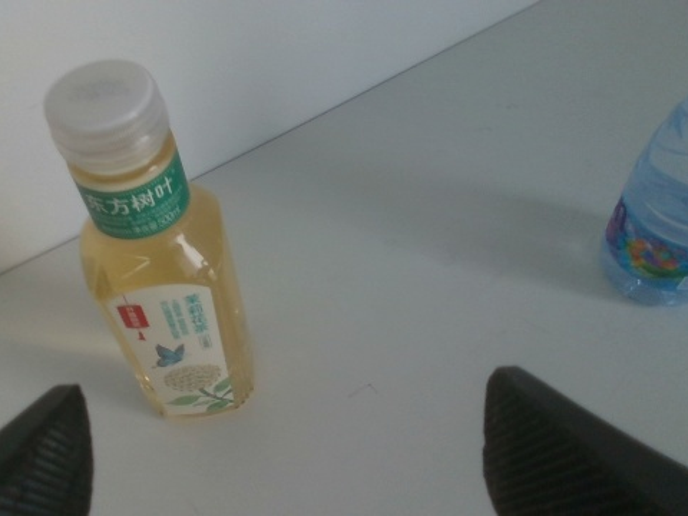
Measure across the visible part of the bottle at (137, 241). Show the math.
Physical span ≈ 5.8 cm
Edge pixels: (82, 255), (221, 221)
Span in the image = sqrt((221 - 82)^2 + (255 - 221)^2) = 143 px
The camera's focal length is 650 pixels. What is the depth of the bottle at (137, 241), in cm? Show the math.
Depth = focal length * physical span / span in the image = 650 * 5.8 / 143 = 26.4 cm
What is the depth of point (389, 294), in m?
0.402
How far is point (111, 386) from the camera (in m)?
0.380
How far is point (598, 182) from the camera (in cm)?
44.4
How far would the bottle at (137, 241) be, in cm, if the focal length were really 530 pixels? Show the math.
Depth = focal length * physical span / span in the image = 530 * 5.8 / 143 = 21.5 cm
